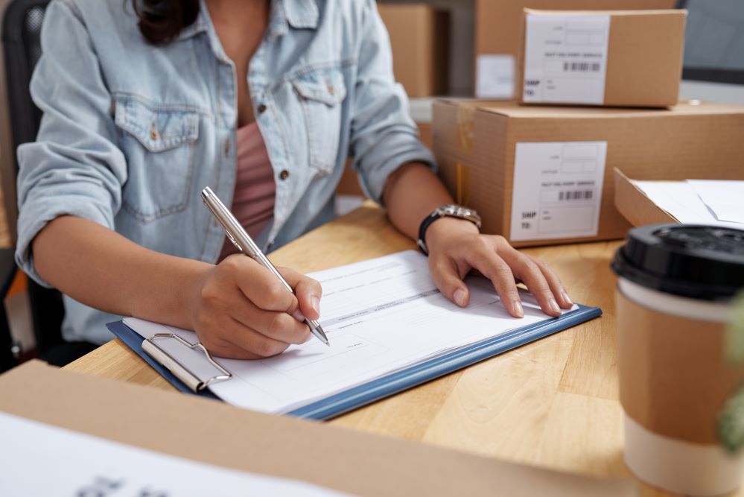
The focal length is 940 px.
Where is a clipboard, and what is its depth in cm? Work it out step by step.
Location: (352, 394)
Edges: (132, 349), (598, 316)
Size in pixels = √((598 - 132)² + (349 - 316)²) = 467 px
Actual size ≈ 30.1 cm
Distance from the camera = focal length × actual size / size in pixels = 940 × 30.1 / 467 = 60.6 cm
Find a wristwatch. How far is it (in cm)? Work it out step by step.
Location: (445, 213)
Edges: (418, 233), (471, 209)
Size in pixels = √((471 - 418)² + (233 - 209)²) = 58 px
Actual size ≈ 5.2 cm
Distance from the camera = focal length × actual size / size in pixels = 940 × 5.2 / 58 = 84.3 cm
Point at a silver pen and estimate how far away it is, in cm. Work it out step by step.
Location: (249, 247)
Edges: (202, 191), (328, 344)
Size in pixels = √((328 - 202)² + (344 - 191)²) = 198 px
Actual size ≈ 13.8 cm
Distance from the camera = focal length × actual size / size in pixels = 940 × 13.8 / 198 = 65.5 cm
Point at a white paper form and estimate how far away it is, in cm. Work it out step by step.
Location: (366, 334)
Edges: (211, 387), (529, 295)
Size in pixels = √((529 - 211)² + (387 - 295)²) = 331 px
Actual size ≈ 23.0 cm
Distance from the camera = focal length × actual size / size in pixels = 940 × 23.0 / 331 = 65.3 cm
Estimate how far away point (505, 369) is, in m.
0.611
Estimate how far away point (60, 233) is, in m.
0.767
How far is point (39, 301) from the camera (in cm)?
96.1
